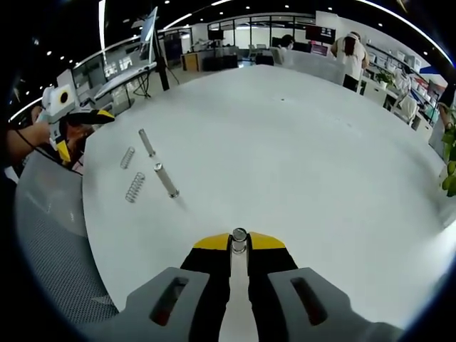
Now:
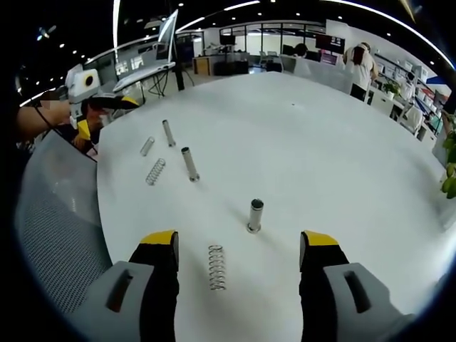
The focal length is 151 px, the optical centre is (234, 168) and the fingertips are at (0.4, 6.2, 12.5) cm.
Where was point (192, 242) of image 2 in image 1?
[172, 257]
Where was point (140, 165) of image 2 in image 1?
[121, 179]
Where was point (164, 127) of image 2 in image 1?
[142, 137]
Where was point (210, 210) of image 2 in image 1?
[190, 229]
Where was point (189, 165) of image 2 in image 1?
[165, 182]
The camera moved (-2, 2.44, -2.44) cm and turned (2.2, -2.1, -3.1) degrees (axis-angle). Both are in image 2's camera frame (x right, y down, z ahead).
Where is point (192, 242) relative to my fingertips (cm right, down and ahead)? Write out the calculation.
Same point in image 1: (172, 257)
Lens distortion: too large to triangulate
Estimated depth ≈ 16.0 cm
Right of the camera ≈ -5.0 cm
Down from the camera ≈ 8.8 cm
From the fingertips = (right, down, depth) − fingertips = (-5.0, 8.8, 16.0) − (0.4, 6.2, 12.5) = (-5.4, 2.6, 3.5) cm
Is that point where the fingertips would close? no
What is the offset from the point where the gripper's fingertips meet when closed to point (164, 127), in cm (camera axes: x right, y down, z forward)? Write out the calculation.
Same point in image 1: (142, 137)
Lens distortion: too large to triangulate
Estimated depth ≈ 26.6 cm
Right of the camera ≈ -13.6 cm
Down from the camera ≈ -8.0 cm
From the fingertips = (right, down, depth) − fingertips = (-13.6, -8.0, 26.6) − (0.4, 6.2, 12.5) = (-14.0, -14.2, 14.1) cm
Is that point where the fingertips would close? no
